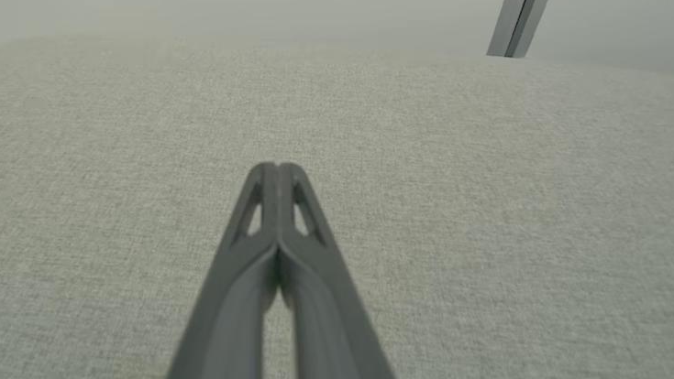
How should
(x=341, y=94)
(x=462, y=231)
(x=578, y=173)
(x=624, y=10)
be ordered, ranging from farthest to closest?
1. (x=624, y=10)
2. (x=341, y=94)
3. (x=578, y=173)
4. (x=462, y=231)

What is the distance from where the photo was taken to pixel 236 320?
0.068 m

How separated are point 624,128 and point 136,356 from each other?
333mm

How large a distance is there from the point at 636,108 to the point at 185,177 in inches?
13.10

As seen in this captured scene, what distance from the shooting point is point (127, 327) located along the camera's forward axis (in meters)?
0.179

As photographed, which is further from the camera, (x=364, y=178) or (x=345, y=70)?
(x=345, y=70)

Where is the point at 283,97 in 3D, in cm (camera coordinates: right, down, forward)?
(-3.9, -6.9, 32.7)

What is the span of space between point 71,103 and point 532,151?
31.4 centimetres

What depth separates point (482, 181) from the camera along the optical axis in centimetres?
26.5

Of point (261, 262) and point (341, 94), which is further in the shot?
point (341, 94)

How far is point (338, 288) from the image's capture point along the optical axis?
2.90 inches

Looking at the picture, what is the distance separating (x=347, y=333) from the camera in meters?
0.067

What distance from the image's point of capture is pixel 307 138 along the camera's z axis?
285mm

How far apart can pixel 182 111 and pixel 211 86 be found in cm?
4.3

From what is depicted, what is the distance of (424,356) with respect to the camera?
18.5cm

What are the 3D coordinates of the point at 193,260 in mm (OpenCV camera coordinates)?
(-66, 33, 205)

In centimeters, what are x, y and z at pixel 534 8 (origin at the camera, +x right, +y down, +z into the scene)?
(30.5, -28.2, 70.2)

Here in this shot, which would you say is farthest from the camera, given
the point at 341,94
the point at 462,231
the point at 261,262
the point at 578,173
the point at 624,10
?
the point at 624,10

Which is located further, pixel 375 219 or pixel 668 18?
pixel 668 18

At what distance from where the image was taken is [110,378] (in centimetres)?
16.4

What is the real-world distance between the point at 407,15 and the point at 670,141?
46.6 centimetres

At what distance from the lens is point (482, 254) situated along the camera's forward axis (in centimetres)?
22.5

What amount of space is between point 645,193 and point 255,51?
310 millimetres
